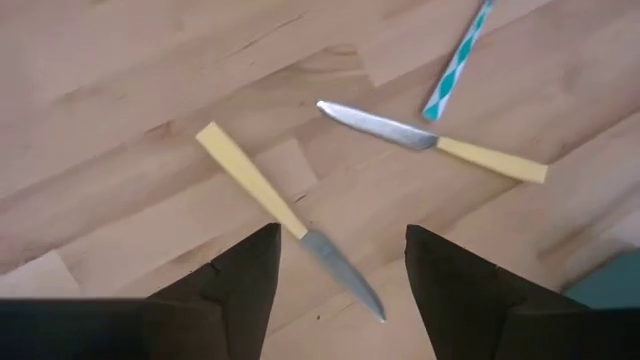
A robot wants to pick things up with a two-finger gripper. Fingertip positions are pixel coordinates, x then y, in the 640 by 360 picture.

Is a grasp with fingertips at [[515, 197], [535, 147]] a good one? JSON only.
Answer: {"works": true}

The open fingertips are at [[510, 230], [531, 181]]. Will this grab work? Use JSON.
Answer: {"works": false, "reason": "finger_hits_object"}

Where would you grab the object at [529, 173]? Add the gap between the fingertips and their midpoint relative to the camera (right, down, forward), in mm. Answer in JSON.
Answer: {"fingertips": [[498, 198], [517, 134]], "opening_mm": 62, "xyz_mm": [175, -14, 295]}

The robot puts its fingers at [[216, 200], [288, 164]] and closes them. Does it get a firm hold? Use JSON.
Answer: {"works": true}

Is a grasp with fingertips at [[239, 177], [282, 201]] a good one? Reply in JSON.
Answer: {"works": false, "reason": "too_narrow"}

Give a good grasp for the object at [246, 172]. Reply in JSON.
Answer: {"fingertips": [[242, 205], [279, 173]]}

